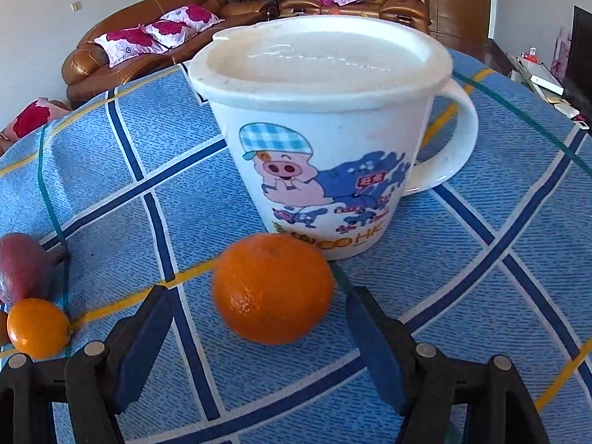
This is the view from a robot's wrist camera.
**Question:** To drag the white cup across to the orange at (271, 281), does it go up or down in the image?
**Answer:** down

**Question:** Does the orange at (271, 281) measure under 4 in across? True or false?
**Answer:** true

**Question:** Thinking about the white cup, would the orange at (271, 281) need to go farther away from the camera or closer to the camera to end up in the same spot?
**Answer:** closer

